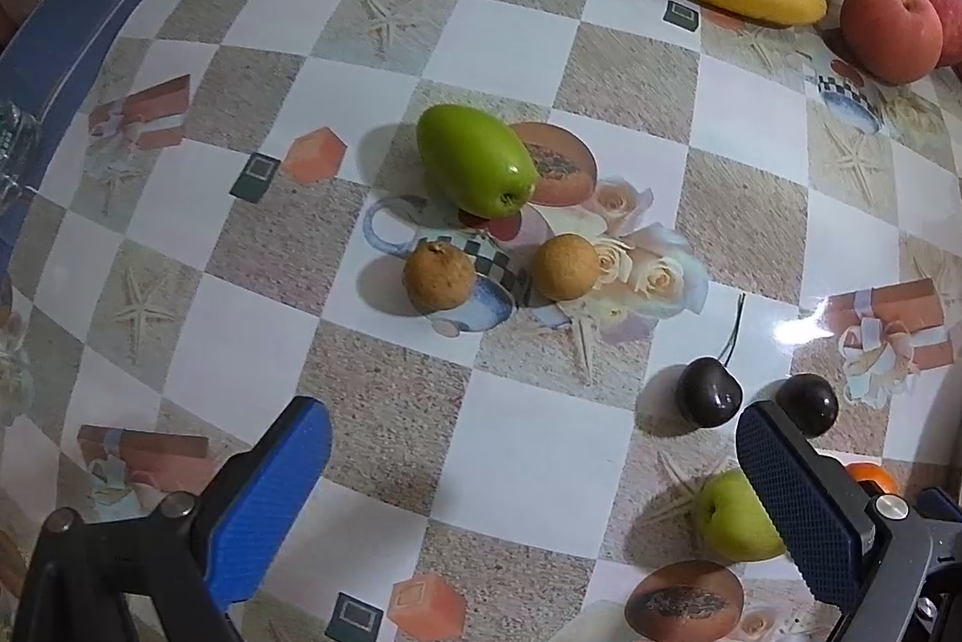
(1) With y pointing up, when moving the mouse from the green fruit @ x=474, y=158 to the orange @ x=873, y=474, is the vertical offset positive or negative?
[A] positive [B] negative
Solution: B
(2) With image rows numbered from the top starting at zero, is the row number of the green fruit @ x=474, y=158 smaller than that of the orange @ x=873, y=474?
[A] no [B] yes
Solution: B
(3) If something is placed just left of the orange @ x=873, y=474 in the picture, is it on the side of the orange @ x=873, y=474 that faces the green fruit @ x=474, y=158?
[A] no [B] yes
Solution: B
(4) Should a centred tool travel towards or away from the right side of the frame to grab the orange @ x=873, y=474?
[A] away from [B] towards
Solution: B
